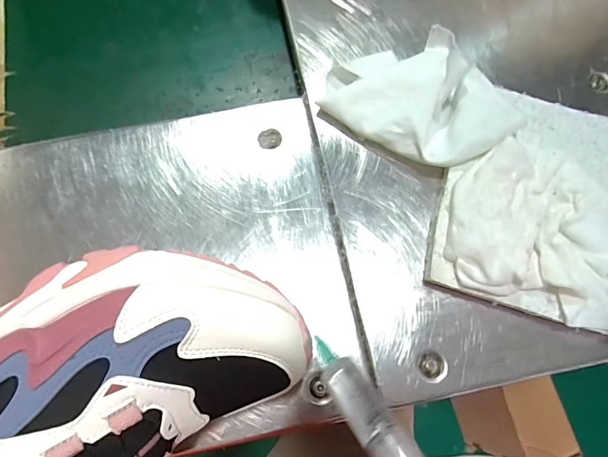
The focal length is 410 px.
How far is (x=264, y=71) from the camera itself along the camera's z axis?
37.2 cm

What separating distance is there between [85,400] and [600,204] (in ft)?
1.010

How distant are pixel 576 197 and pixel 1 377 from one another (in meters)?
0.330

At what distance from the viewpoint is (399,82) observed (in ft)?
0.973

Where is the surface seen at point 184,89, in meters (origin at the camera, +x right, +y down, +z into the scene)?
(-0.108, -0.125, 0.364)

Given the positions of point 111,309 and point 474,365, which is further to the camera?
point 474,365

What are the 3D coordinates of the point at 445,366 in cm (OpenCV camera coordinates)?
(9.1, 8.9, 26.2)

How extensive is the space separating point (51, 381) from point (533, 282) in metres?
0.265

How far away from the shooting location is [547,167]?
270 mm

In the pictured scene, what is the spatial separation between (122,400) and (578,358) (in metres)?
0.271

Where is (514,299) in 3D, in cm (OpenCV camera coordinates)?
(13.3, 4.5, 25.7)

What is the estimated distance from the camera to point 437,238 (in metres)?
0.270

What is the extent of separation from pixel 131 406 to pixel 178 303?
4.8 centimetres

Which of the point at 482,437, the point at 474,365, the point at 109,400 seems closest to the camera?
the point at 109,400

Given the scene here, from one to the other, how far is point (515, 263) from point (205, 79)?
11.59 inches

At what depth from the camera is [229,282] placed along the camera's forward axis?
0.193 meters

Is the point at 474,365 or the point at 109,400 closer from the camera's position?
the point at 109,400

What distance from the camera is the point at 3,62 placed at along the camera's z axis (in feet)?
1.237

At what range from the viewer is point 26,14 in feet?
1.288

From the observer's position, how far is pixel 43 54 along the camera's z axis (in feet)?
1.236

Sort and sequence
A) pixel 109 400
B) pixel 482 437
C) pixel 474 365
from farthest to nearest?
pixel 482 437 > pixel 474 365 > pixel 109 400

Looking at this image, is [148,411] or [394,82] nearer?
[148,411]

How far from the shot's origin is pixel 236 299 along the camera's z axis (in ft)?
0.623
